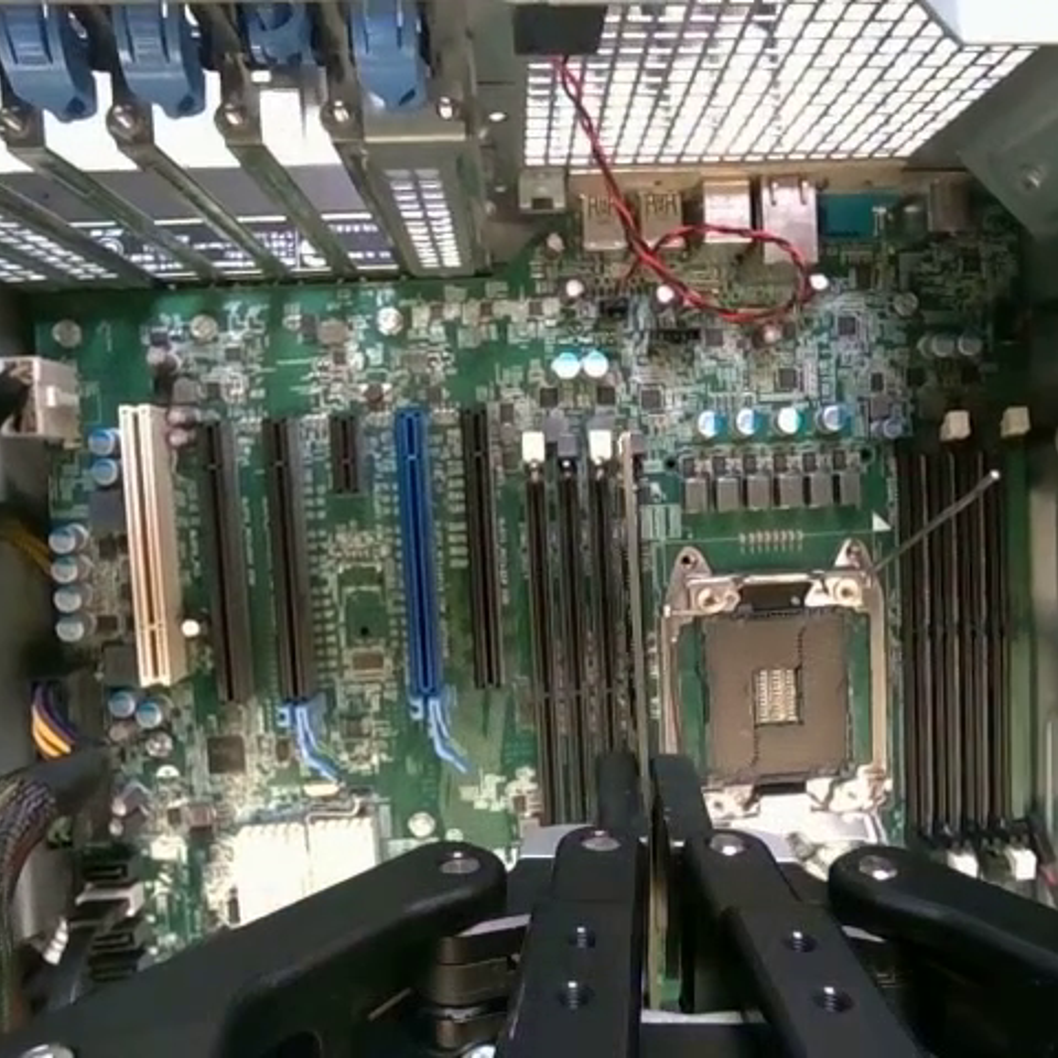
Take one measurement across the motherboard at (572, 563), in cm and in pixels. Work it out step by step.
Physical size ~ 32.2 cm
Opposite edges: (57, 632), (1023, 504)
Size in the image = sqrt((1023 - 57)**2 + (632 - 504)**2) = 974 px
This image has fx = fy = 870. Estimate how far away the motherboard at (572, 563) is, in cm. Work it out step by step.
Distance from the camera = focal length * physical size / size in the image = 870 * 32.2 / 974 = 28.8 cm
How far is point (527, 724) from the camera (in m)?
0.292
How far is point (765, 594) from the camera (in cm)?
29.2
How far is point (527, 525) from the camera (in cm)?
28.5
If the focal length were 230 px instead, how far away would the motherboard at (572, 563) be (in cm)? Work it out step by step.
Distance from the camera = focal length * physical size / size in the image = 230 * 32.2 / 974 = 7.6 cm
